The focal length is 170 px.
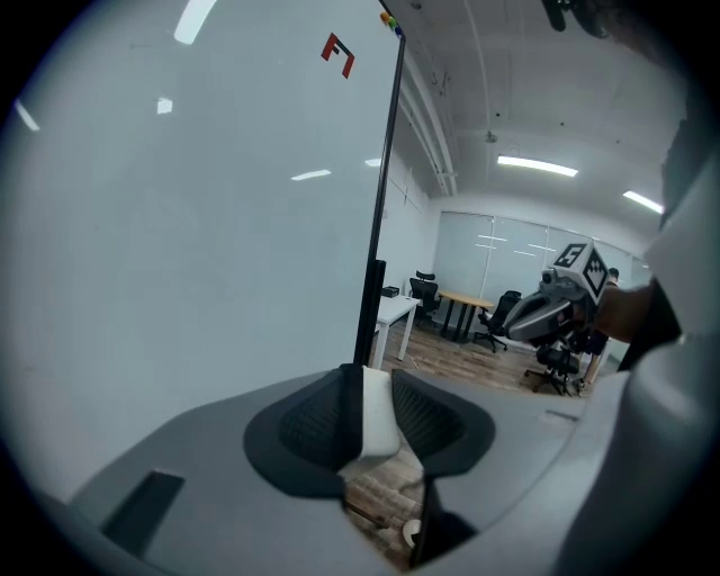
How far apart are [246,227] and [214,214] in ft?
0.080

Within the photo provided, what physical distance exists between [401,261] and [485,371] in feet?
6.780

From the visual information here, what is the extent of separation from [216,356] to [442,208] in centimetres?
418.4

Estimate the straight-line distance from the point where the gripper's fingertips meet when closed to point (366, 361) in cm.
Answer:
21.9

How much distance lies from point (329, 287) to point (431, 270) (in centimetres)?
382.4

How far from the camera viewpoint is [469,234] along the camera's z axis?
3130 mm

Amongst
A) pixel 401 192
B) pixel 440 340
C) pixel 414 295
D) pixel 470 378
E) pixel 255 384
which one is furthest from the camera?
pixel 414 295

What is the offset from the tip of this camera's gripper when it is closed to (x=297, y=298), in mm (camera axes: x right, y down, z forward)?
(-70, -42, 47)

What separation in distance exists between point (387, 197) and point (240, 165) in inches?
88.30

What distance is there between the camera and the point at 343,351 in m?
0.252

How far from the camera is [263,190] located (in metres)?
0.105

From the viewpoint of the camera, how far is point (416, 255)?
3.283 m

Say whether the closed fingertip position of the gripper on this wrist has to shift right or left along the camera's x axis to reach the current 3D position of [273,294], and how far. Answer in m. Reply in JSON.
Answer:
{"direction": "left", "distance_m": 0.083}

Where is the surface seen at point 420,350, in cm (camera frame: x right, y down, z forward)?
(84.4, 92.8, 233.2)

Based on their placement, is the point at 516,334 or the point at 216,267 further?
the point at 516,334

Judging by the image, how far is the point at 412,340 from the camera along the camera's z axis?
262.7 cm

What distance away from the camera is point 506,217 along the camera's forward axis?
2.673 m

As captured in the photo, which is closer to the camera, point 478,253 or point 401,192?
point 401,192

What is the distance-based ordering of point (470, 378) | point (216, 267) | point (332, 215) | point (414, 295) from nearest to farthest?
point (216, 267)
point (332, 215)
point (470, 378)
point (414, 295)

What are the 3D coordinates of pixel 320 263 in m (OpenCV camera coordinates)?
(-0.044, -0.024, 0.173)

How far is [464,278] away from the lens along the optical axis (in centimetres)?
327.7

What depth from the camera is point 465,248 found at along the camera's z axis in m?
3.214

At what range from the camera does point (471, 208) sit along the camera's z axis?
303.7 centimetres

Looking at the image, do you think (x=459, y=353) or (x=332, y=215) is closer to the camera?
(x=332, y=215)

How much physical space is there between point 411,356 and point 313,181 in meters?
2.373

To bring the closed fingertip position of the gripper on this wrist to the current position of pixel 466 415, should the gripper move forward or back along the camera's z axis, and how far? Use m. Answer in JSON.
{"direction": "back", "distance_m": 0.067}

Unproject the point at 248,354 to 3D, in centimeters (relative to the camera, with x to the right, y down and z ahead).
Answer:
(-9.5, 5.7, 12.1)
